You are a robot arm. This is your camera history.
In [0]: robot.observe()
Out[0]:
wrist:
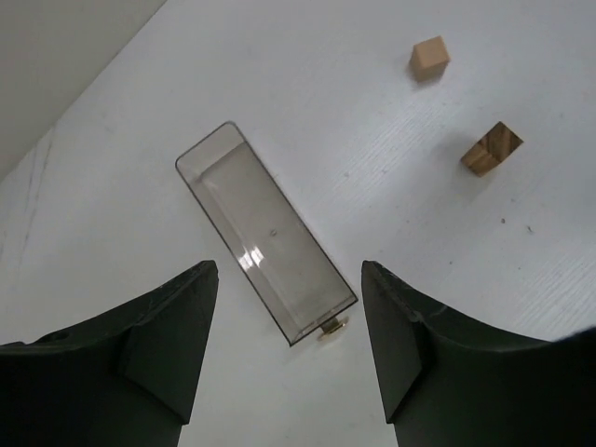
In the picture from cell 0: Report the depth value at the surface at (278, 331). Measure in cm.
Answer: 41.0 centimetres
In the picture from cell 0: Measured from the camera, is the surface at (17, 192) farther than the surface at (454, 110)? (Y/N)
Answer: Y
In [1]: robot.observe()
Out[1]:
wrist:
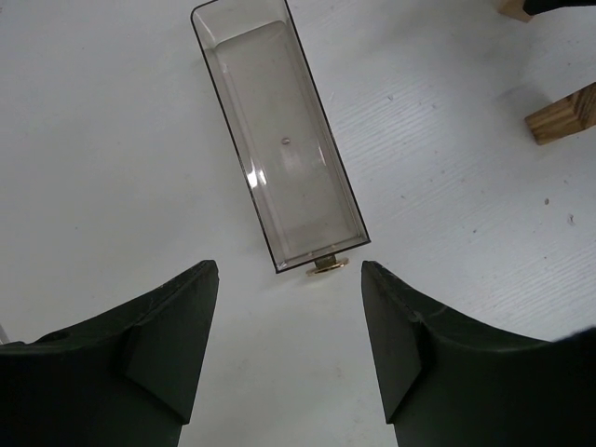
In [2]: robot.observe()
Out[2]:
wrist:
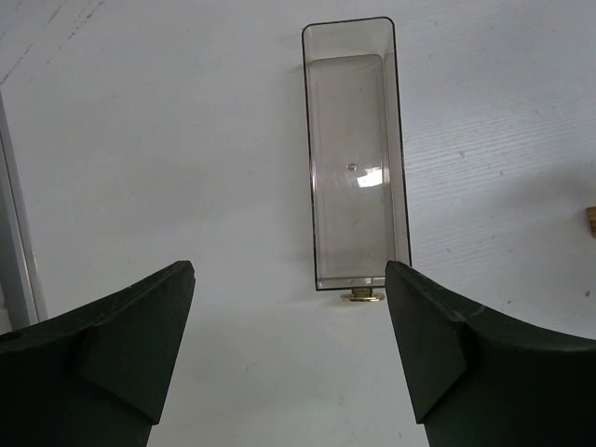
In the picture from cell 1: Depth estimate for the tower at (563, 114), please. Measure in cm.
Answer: 28.4 centimetres
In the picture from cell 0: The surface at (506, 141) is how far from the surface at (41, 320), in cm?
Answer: 56.4 centimetres
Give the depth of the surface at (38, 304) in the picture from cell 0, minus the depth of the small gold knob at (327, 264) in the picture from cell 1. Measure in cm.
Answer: 14.2 centimetres
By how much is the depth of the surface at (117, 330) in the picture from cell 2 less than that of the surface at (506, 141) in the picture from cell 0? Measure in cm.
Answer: 24.4 centimetres
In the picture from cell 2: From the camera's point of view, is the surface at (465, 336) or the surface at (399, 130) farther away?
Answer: the surface at (399, 130)
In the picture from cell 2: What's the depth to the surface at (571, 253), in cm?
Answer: 33.8 centimetres
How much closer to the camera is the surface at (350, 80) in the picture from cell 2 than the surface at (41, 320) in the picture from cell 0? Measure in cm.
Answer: 9.0 centimetres
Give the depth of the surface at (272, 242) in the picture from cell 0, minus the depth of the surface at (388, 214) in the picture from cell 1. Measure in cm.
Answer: 7.5 centimetres
